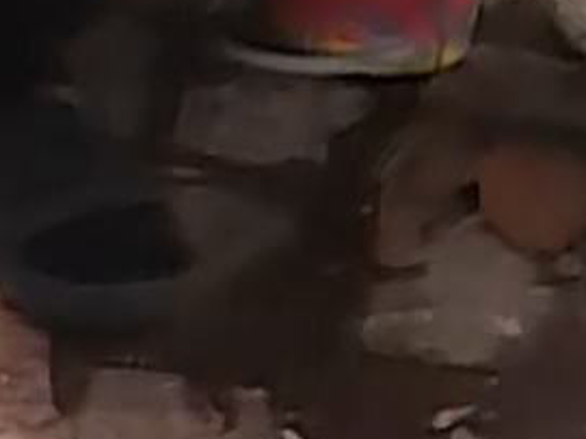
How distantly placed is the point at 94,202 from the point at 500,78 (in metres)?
0.34

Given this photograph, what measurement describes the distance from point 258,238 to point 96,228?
5.59 inches

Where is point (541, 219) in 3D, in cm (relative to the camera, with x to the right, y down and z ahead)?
(15.1, 0.0, 104.0)

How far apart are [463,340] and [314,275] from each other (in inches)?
3.87

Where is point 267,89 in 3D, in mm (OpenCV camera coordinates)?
(-17, -86, 1149)

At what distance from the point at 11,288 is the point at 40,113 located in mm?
103

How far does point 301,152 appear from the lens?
3.632 ft

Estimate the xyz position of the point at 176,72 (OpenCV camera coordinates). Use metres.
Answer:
(-0.078, -0.099, 1.172)

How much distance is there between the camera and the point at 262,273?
1015 millimetres

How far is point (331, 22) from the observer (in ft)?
3.94

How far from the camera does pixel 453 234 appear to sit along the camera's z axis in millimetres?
1044

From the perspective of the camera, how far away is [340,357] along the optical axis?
37.98 inches

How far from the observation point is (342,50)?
116.1 centimetres

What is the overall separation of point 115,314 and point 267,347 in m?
0.08

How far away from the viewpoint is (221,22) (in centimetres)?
119.9

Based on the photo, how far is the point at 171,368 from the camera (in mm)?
953

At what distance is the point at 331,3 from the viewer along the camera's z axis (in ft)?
3.84
